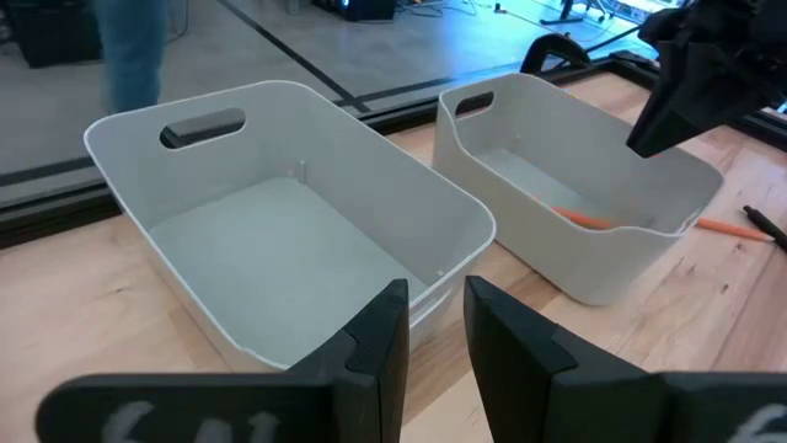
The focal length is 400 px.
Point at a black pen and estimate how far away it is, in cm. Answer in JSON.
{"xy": [764, 223], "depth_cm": 39.5}
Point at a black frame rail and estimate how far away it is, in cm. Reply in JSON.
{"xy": [71, 208], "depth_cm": 25.3}
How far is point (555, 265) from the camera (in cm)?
27.9
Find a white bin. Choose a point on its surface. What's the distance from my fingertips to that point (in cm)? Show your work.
Where the fingertips would meet: pixel (434, 295), depth ≈ 11.0 cm
White bin: pixel (534, 153), depth ≈ 39.8 cm
Forward = object depth - fingertip depth = 39.8 - 11.0 = 28.8 cm
Right of the fingertips ≈ 12.6 cm
Down from the fingertips ≈ -9.2 cm
Distance = √(forward² + right² + down²) = √(28.8² + 12.6² + (-9.2)²) = 32.8 cm
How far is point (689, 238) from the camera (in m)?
0.369
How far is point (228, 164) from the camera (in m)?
0.287
